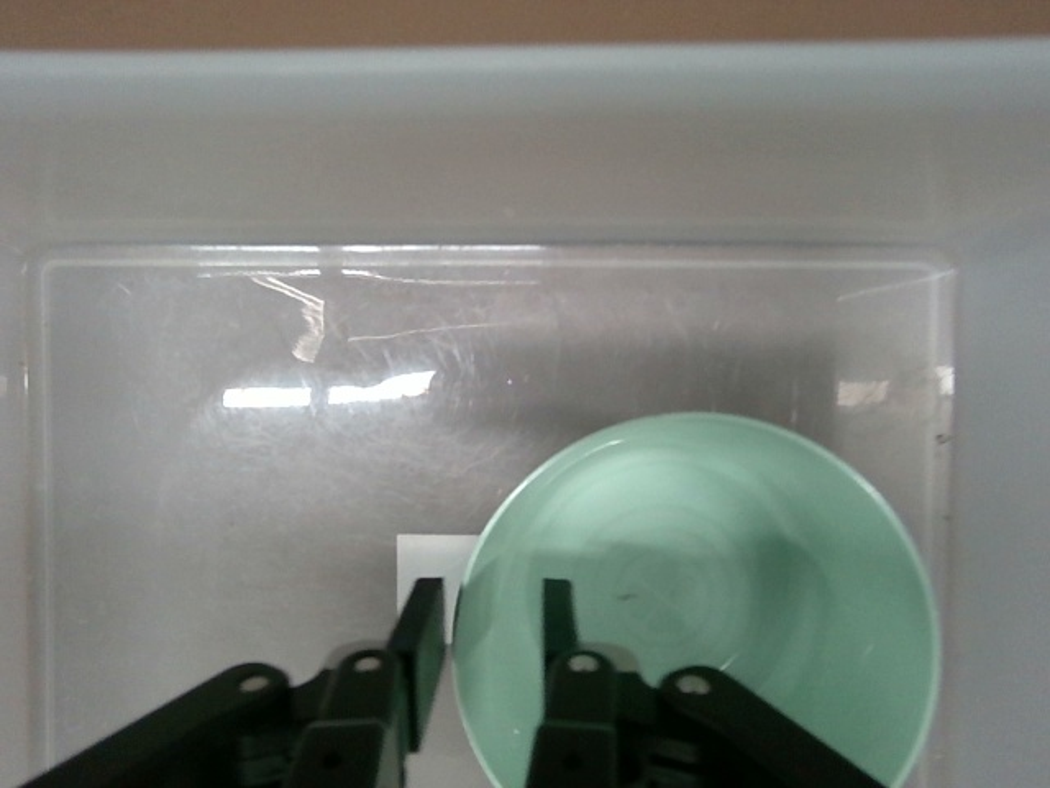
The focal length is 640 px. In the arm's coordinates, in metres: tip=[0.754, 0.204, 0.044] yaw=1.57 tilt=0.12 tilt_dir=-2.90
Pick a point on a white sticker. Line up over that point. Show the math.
White sticker: at (424, 560)
Going straight down, the gripper lands at: (497, 614)
Offset right in the image: about -0.026 m
Offset up in the image: about 0.011 m
Image right, in the arm's axes = (cos(yaw), sin(yaw)) = (cos(1.57), sin(1.57)) = (0.001, 1.000)
Image up, in the arm's axes = (-sin(yaw), cos(yaw)) = (-1.000, 0.001)
Move = offset right * image right + offset up * image up = -0.026 * (0.001, 1.000) + 0.011 * (-1.000, 0.001) = (-0.011, -0.026) m
New position = tip + move = (0.754, 0.204) + (-0.011, -0.026) = (0.743, 0.178) m
Distance to move = sqrt((-0.011)^2 + (-0.026)^2) = 0.028 m
Lined up already (within 0.02 m)? 0.028 >= 0.02, so no
